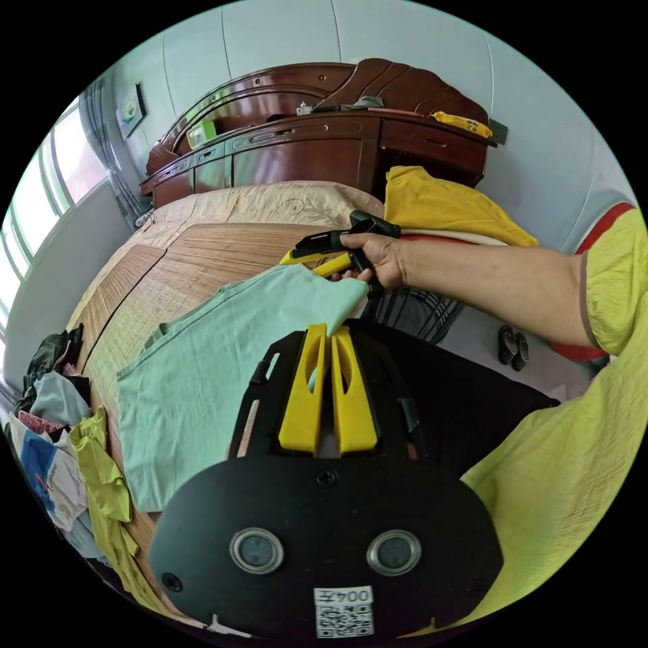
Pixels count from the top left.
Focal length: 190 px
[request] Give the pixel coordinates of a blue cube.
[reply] no blue cube in view
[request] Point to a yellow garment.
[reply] (x=445, y=202)
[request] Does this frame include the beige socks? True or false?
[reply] false
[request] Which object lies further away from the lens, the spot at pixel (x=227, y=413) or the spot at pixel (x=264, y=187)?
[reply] the spot at pixel (x=264, y=187)
